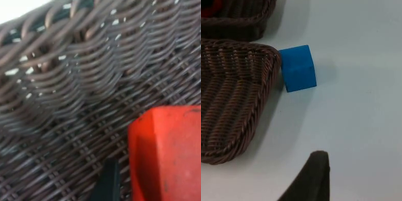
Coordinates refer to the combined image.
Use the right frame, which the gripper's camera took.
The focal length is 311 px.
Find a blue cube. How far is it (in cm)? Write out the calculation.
Location: (298, 68)
Edge pixels: (293, 47), (301, 89)
Apparent size = √((301 - 293)² + (89 - 47)²) = 43 px
Real size ≈ 6.8 cm
Depth = focal length · real size / apparent size = 311 · 6.8 / 43 = 49.2 cm
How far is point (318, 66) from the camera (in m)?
0.534
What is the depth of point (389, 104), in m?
0.477
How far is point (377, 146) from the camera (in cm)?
43.2
